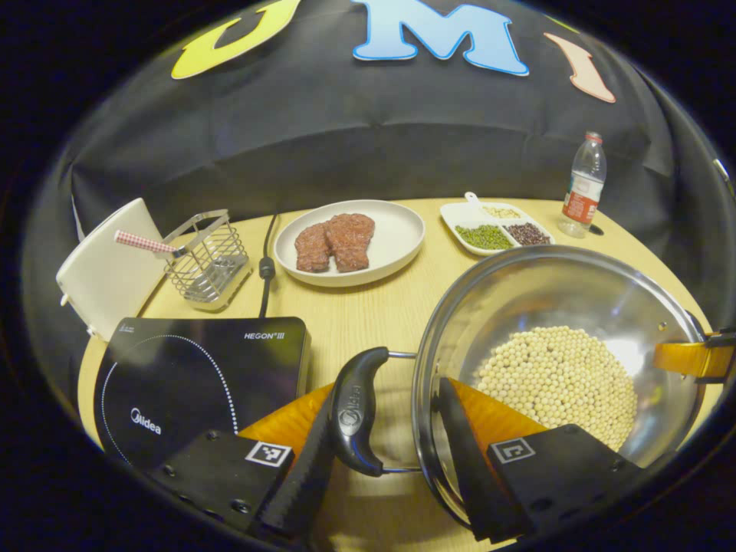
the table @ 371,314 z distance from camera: 0.254 m
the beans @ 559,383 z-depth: 0.140 m
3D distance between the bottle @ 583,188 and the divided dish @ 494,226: 0.215 m
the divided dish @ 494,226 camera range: 0.332 m
